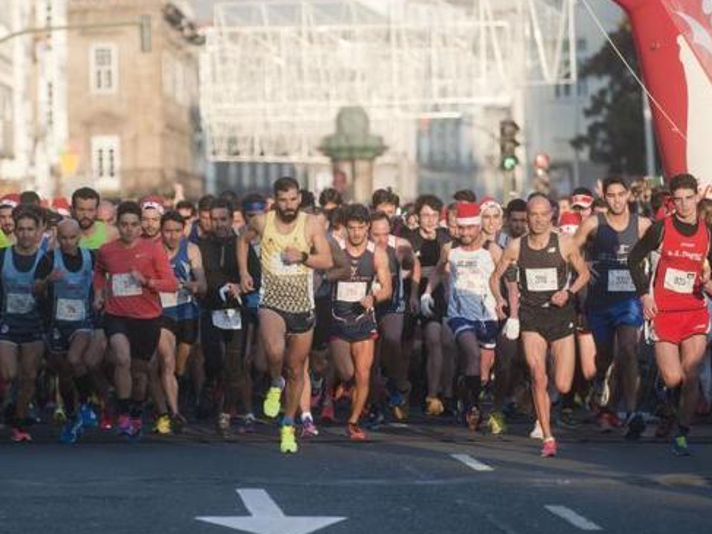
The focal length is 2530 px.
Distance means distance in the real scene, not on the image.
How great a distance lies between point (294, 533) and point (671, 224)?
6.04 meters

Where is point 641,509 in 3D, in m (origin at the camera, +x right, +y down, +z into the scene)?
(1.51, 1.29, 13.51)

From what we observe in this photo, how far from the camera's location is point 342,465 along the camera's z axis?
1615cm

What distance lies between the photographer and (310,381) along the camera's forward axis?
21048mm

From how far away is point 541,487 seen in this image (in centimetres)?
1471

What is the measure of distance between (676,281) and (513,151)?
18.4 metres

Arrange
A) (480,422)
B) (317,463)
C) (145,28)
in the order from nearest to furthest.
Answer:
(317,463)
(480,422)
(145,28)

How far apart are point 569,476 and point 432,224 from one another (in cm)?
677

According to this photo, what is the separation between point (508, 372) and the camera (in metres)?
19.1

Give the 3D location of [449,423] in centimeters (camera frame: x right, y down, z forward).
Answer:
(76, 127, 2057)

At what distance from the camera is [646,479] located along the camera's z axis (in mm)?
15407

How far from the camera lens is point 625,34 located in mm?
62113

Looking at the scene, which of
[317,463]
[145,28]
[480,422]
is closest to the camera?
[317,463]

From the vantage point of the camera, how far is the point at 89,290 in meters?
18.1

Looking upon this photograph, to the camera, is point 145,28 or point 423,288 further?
point 145,28

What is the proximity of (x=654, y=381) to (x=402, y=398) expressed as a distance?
6.89 ft

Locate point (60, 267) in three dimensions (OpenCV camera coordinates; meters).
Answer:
(-2.09, 0.00, 17.85)

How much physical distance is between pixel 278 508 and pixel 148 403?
915cm

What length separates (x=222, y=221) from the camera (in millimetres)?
20585

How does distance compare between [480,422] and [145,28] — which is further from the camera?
[145,28]

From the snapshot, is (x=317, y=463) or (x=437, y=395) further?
(x=437, y=395)

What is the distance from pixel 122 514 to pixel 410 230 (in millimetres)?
9781

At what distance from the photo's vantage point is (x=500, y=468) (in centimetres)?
1601
